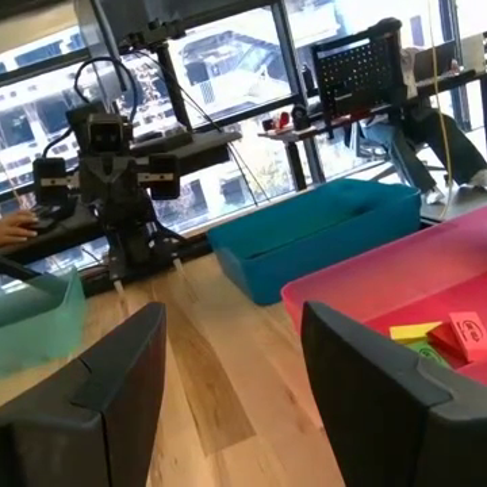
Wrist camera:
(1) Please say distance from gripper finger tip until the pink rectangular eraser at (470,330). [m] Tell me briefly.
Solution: Roughly 0.335 m.
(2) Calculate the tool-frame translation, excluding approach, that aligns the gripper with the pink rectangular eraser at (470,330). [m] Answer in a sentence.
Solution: Go 0.215 m to the right and 0.138 m down.
